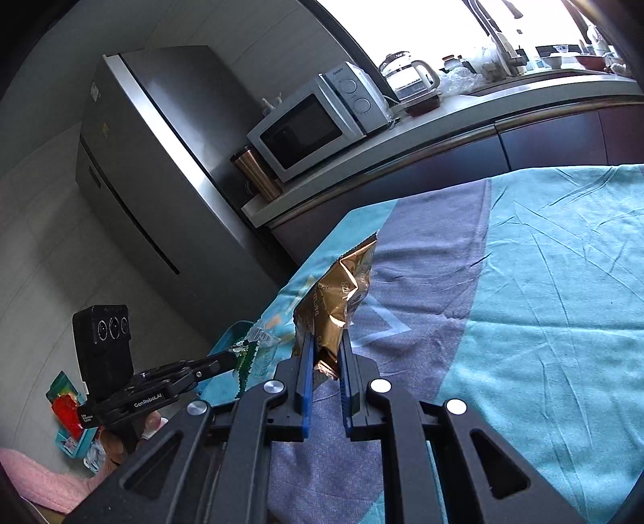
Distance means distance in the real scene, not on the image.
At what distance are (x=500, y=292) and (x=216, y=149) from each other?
2.916 ft

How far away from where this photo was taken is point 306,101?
0.605 metres

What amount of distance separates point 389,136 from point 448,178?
17.0 centimetres

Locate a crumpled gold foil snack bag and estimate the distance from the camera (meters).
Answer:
[338, 298], 0.120 meters

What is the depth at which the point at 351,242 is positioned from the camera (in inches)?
15.20

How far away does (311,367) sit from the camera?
91 millimetres

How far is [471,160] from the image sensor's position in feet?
1.420

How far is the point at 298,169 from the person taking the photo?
80.4cm

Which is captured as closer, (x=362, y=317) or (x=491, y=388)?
(x=491, y=388)

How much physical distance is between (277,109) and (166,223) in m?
0.574

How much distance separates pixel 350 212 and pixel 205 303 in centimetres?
89.0

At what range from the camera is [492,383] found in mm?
121

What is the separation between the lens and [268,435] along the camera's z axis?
0.206 ft

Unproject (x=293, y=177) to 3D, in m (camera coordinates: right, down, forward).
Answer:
(-0.112, -0.374, 0.852)

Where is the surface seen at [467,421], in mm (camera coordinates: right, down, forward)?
(43, 42, 55)

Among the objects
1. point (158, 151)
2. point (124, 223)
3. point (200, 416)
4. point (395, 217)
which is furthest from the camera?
point (124, 223)

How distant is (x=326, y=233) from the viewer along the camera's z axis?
716 millimetres

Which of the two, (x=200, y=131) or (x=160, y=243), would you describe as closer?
(x=200, y=131)
